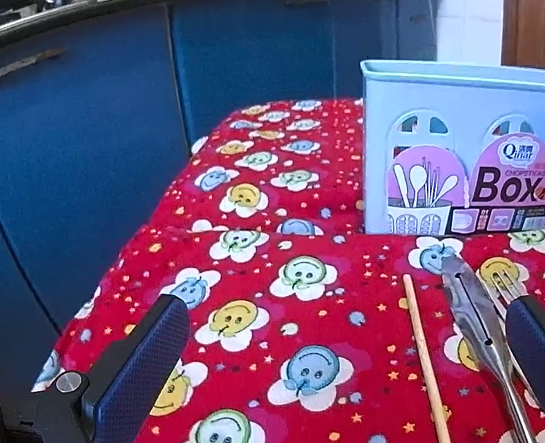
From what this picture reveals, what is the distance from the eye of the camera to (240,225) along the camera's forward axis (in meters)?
0.308

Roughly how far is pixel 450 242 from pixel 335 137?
212 millimetres

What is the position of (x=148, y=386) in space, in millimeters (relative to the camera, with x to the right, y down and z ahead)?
(-33, 42, 89)

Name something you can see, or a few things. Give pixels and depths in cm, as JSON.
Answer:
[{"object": "tablecloth", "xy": [297, 322], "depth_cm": 20.7}, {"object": "lone chopstick", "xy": [438, 410], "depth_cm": 14.3}]

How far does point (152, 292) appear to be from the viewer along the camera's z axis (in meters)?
0.241

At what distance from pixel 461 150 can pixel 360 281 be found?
0.103m

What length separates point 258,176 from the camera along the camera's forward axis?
353 millimetres

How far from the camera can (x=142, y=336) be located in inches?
3.65

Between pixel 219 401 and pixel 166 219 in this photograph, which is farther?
pixel 166 219

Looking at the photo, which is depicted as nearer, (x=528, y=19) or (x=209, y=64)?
(x=209, y=64)

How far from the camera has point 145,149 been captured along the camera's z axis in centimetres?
64.6

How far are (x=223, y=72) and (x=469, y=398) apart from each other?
2.293 ft

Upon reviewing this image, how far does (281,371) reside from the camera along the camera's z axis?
182 mm

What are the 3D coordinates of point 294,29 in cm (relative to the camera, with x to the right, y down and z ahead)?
(3.6, -43.4, 80.4)

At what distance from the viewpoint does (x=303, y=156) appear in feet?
1.249

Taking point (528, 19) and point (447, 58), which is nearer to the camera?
point (528, 19)

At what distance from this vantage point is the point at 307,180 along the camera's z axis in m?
0.338

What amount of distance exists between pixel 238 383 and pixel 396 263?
0.401 feet
